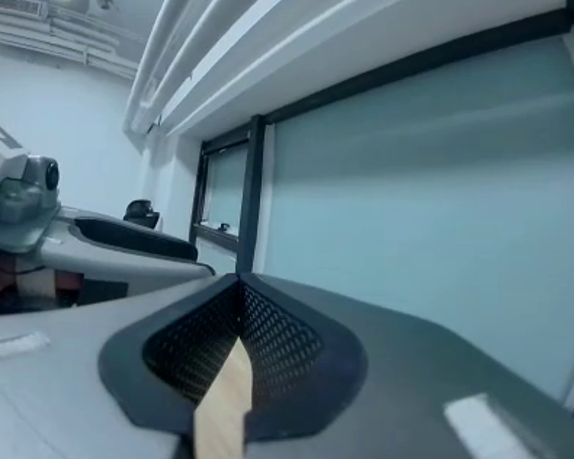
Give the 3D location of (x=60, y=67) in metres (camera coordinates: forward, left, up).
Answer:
(1.724, 3.597, 2.364)

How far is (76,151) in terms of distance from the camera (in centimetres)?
224.8

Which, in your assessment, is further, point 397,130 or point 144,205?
point 144,205

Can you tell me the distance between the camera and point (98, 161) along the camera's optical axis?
249.8 centimetres

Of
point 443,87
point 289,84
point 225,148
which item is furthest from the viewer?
point 225,148

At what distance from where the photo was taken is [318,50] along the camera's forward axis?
0.744 meters

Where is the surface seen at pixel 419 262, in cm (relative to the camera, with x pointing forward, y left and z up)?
(80.4, -48.8, -13.7)

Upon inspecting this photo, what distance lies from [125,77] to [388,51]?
12.923 feet

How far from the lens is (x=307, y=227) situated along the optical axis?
1200 mm

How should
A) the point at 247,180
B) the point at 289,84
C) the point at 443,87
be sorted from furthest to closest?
the point at 247,180 > the point at 289,84 > the point at 443,87

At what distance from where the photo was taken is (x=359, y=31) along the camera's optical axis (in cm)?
60.8

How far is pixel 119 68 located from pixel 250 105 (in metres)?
3.067

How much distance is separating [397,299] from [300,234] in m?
0.578

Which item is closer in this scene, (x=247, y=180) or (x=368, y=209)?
(x=368, y=209)

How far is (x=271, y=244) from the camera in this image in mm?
1407

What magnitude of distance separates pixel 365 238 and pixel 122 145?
3.617 metres

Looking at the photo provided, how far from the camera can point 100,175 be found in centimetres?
256.2

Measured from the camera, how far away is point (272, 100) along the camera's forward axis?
3.961ft

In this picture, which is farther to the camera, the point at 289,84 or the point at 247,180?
the point at 247,180

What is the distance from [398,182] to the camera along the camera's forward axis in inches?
33.36

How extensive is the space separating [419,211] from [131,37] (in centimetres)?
410.7

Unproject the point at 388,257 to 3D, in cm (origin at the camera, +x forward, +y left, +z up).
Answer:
(88.8, -40.4, -12.3)

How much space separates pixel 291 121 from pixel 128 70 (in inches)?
127.88
